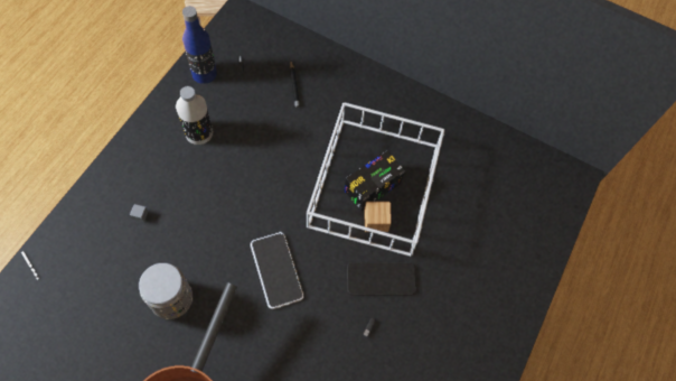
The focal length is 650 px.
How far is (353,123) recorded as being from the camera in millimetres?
1565

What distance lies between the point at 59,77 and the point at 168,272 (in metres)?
1.64

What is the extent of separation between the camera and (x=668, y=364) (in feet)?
7.31

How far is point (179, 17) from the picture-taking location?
108.46 inches

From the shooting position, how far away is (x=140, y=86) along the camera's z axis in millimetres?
2604

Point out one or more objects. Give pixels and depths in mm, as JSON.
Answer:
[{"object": "phone", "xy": [277, 270], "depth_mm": 1404}, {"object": "box", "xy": [374, 179], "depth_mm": 1434}, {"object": "bottle", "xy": [198, 47], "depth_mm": 1475}, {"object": "block", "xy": [377, 215], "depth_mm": 1420}]

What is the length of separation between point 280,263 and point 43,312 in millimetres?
486

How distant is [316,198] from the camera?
58.26 inches

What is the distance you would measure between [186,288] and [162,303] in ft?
0.19

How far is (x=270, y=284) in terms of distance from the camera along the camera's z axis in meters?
1.39

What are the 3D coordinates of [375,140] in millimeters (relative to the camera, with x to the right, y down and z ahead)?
(89, -119, 1555)

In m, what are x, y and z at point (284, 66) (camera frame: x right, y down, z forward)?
(-0.133, -0.310, 1.633)

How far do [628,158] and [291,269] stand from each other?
5.682ft

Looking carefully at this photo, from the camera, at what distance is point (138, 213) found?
4.677 ft

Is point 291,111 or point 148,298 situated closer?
point 148,298

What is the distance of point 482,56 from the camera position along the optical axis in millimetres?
1432
